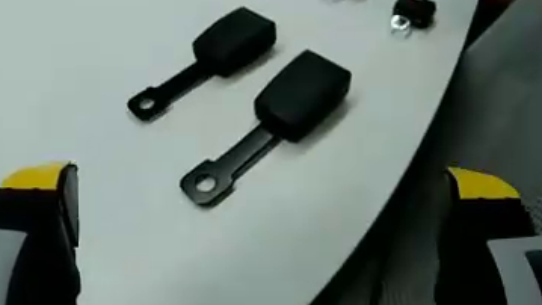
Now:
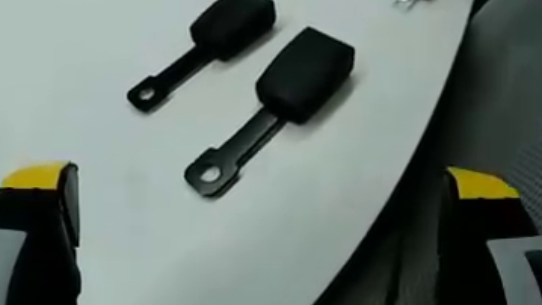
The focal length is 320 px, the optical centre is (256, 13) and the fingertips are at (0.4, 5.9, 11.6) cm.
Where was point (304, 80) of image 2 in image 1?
[300, 101]
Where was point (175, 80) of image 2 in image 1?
[176, 93]
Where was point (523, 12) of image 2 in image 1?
[515, 44]
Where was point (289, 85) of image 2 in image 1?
[285, 104]
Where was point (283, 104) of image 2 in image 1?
[278, 123]
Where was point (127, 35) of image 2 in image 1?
[129, 45]
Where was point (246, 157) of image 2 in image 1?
[241, 171]
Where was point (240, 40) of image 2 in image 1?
[241, 58]
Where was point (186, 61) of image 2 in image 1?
[187, 75]
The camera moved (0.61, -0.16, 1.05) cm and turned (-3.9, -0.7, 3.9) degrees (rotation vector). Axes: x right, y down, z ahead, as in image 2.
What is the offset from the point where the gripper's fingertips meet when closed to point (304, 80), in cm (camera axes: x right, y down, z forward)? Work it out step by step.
In image 1: (300, 101)
Lens distortion: small
Corrected for the turn = (300, 101) rotated by (3.9, 0.7, -3.9) degrees = (308, 75)
Disparity in y = 75 - 80 = -5 px, too small to triangulate
Estimated depth ≈ 22.4 cm
Right of the camera = (x - centre x) × depth / focal length = (304 - 256) × 22.4 / 320 = 3.4 cm
Down from the camera = (y - centre y) × depth / focal length = (80 - 13) × 22.4 / 320 = 4.7 cm
Offset = (right, down, depth) - fingertips = (3.4, 4.7, 22.4) - (0.4, 5.9, 11.6) = (3.0, -1.2, 10.8) cm
If I closed now, would that point be between the fingertips? no
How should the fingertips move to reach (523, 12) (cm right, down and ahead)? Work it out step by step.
In image 1: (515, 44)
Lens distortion: too large to triangulate
Estimated depth ≈ 21.7 cm
Right of the camera ≈ 24.3 cm
Down from the camera ≈ -0.1 cm
Offset = (right, down, depth) - fingertips = (24.3, -0.1, 21.7) - (0.4, 5.9, 11.6) = (23.9, -6.0, 10.1) cm
If I closed now, would that point be between the fingertips? no
